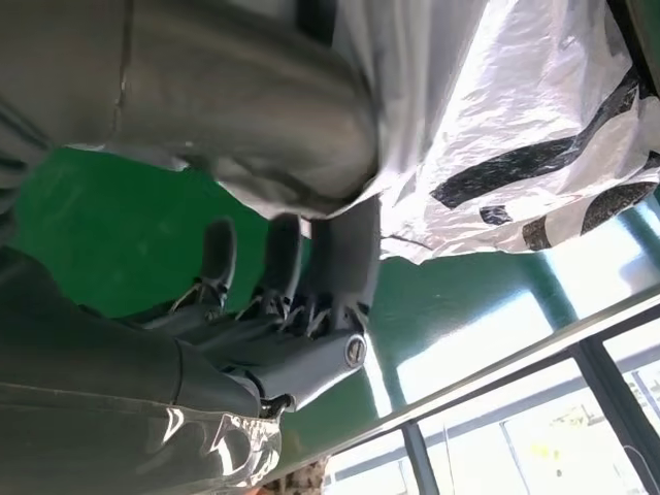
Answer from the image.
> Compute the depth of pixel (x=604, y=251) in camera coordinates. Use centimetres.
roughly 54.6 cm
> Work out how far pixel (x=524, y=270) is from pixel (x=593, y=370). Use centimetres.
roughly 267.6 cm
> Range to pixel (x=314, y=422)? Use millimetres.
roughly 819 mm
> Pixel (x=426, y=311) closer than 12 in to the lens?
no
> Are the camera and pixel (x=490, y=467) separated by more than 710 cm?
no
